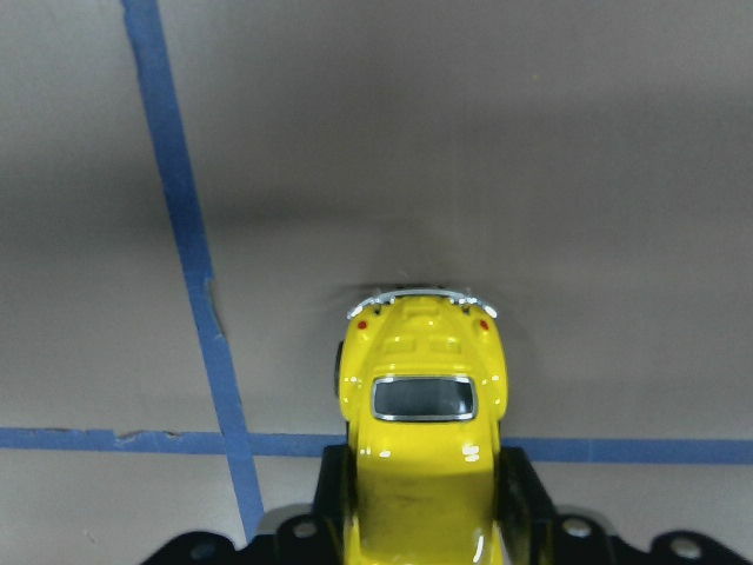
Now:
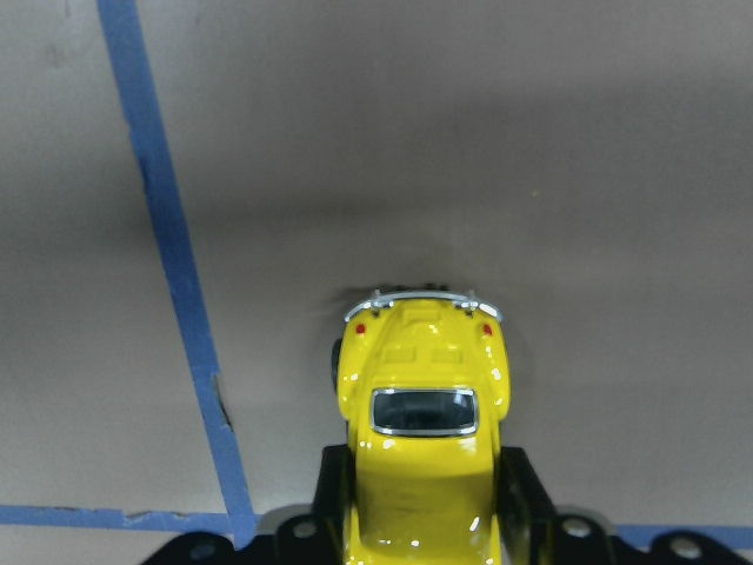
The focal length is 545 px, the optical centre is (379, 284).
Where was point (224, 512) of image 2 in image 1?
[217, 431]
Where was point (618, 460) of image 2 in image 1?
[618, 369]
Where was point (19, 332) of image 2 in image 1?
[10, 236]
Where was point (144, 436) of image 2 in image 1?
[136, 348]
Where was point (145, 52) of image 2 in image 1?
out of view
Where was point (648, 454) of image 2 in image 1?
[650, 362]
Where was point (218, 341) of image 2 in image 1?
[212, 243]
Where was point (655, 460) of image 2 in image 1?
[657, 368]
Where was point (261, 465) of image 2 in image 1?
[255, 379]
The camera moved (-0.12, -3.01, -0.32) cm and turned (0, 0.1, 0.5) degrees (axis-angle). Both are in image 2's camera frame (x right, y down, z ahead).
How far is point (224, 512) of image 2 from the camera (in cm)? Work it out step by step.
In image 1: (217, 431)
Lens distortion: small
With the camera's turn undone = (217, 431) rotated by (0, -0.1, -0.5) degrees = (217, 432)
Parallax in y = 432 - 512 = -80 px
Pixels from centre = 432 - 284 = 148 px
Depth = (focal length · move down - pixels from centre · move ahead) / parallax = (545 · (-3.01) - 148 · (-0.32)) / (-80) = (-1640.45 - (-47.36)) / (-80) = -1593.09 / (-80) = 19.9 cm
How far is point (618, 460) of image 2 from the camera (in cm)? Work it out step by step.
In image 1: (618, 369)
Lens distortion: small
With the camera's turn undone = (618, 369) rotated by (0, -0.1, -0.5) degrees = (618, 367)
Parallax in y = 367 - 460 = -93 px
Pixels from centre = 367 - 284 = 83 px
Depth = (focal length · move down - pixels from centre · move ahead) / parallax = (545 · (-3.01) - 83 · (-0.32)) / (-93) = (-1640.45 - (-26.56)) / (-93) = -1613.89 / (-93) = 17.4 cm
